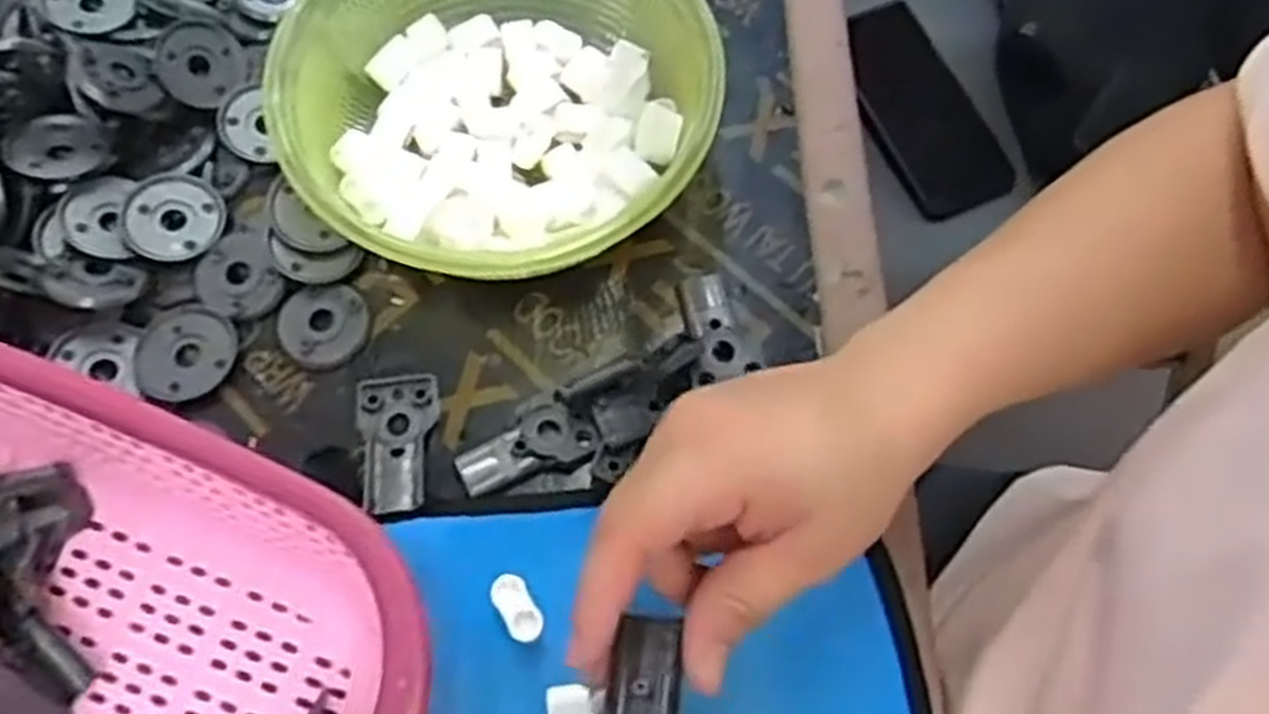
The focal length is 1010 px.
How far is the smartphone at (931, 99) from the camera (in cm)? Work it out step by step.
Opposite edges: (854, 16), (978, 208)
Physical size across the line of sight ≈ 16.6 cm
Apparent size = sqrt((978 - 854)^2 + (208 - 16)^2) = 229 px
Distance from the camera = focal length * physical size / apparent size = 1010 * 16.6 / 229 = 73.2 cm
